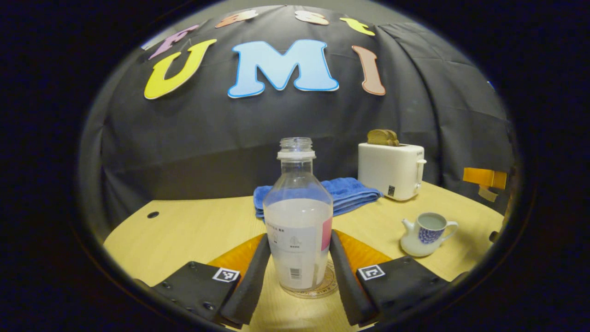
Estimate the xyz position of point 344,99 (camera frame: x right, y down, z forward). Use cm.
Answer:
(17.4, -28.2, 44.7)

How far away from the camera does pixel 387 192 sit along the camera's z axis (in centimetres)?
36.7

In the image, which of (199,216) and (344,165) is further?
(344,165)

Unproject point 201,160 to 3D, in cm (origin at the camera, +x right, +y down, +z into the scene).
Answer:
(-31.8, -3.5, 42.4)

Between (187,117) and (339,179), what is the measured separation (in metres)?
0.580

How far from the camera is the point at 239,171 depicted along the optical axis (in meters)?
0.456

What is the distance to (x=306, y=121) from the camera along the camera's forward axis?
17.45 inches

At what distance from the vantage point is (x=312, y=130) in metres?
0.455

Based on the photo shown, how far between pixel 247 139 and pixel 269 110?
0.411 feet

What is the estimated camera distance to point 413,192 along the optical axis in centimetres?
32.2

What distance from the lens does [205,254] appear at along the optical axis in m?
0.199

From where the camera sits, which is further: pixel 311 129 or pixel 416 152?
pixel 311 129

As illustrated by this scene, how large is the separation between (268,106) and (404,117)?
0.509m

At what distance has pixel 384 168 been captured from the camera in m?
0.371

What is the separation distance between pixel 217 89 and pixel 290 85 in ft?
0.802

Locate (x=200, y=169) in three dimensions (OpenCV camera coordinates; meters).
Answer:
(-0.328, 0.000, 0.432)

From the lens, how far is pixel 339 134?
473mm

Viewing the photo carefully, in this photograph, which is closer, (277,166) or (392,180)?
(392,180)

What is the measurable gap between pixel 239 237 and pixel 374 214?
31.2 centimetres

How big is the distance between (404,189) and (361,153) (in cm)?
19.7

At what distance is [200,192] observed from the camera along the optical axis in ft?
1.499
